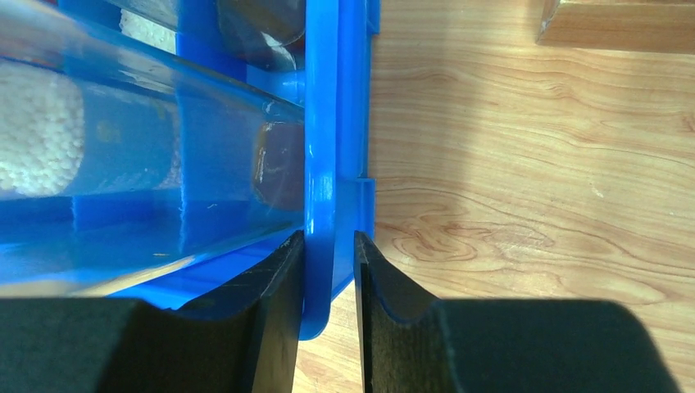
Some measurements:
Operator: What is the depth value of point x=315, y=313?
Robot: Close to 13.1 cm.
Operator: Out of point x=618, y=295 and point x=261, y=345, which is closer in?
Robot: It looks like point x=261, y=345 is nearer.
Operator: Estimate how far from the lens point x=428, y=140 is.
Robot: Its depth is about 19.4 cm.
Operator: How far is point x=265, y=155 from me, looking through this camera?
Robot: 18.8 cm.
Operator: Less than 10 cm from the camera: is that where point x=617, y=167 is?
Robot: No.
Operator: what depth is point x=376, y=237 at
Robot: Maybe 20.8 cm.
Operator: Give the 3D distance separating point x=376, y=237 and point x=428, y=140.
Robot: ~6.3 cm
